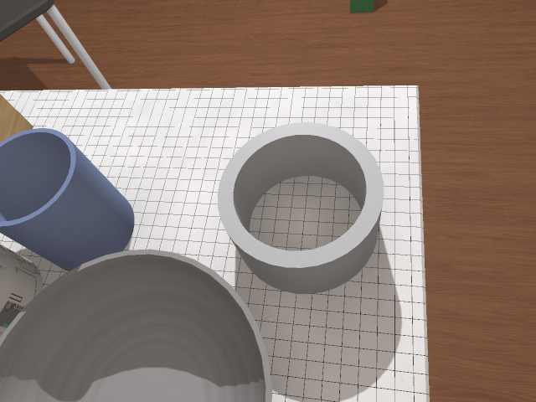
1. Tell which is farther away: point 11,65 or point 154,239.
point 11,65
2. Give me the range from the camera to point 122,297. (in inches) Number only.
10.2
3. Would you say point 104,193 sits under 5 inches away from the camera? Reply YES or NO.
NO.
